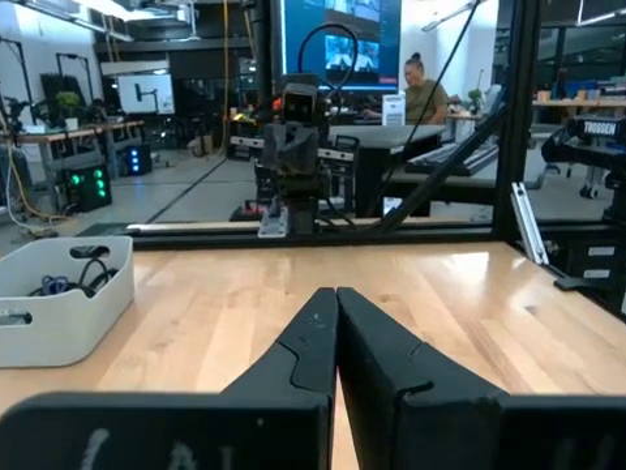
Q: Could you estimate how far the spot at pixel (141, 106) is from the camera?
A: 553.9 centimeters from the camera.
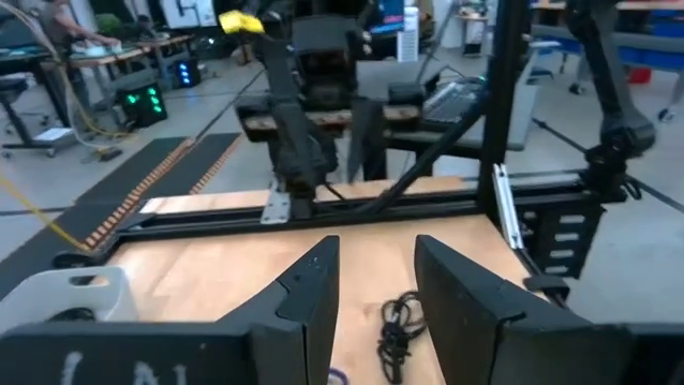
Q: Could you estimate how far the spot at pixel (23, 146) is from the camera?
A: 371.0 centimeters from the camera.
